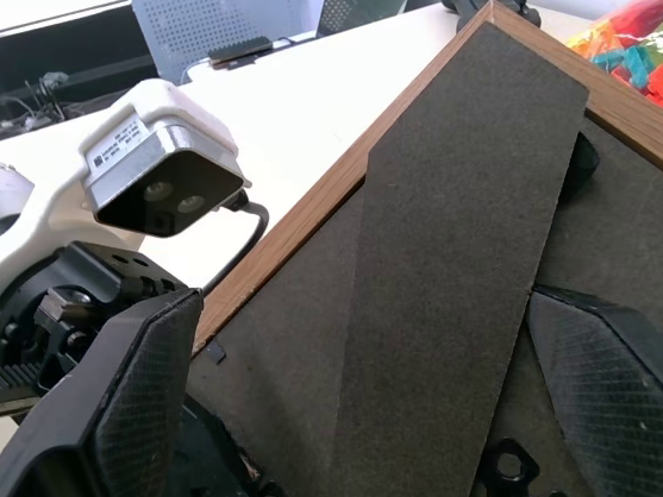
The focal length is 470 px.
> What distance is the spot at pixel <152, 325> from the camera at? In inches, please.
about 3 in
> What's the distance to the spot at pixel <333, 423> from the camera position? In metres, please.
about 0.11 m
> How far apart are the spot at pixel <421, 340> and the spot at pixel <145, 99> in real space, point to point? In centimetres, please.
about 10 cm
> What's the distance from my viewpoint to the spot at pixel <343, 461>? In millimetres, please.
about 107 mm
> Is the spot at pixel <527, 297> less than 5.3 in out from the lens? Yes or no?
yes
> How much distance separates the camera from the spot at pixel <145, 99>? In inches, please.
about 5 in
